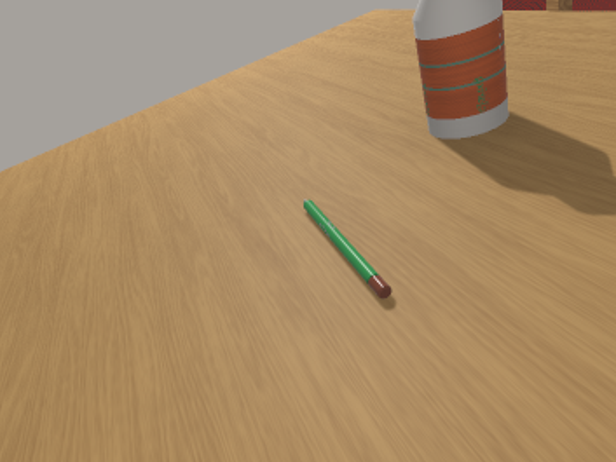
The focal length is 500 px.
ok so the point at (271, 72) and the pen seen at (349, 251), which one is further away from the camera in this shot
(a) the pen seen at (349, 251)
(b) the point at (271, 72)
b
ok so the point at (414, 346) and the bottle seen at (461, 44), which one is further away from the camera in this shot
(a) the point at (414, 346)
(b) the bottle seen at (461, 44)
b
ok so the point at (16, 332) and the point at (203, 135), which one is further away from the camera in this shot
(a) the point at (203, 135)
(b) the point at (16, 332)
a
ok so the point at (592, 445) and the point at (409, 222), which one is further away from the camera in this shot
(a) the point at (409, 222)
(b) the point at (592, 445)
a
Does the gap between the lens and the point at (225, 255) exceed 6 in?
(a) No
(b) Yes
b
